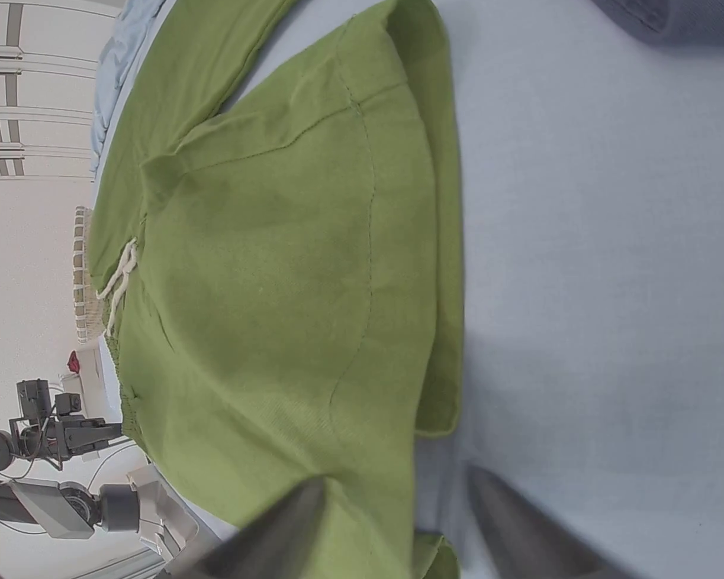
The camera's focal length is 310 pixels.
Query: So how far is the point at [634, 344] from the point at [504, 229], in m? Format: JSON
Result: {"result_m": 0.043}
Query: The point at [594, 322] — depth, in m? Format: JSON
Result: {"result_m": 0.060}
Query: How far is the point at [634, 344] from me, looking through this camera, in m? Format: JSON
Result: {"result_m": 0.053}
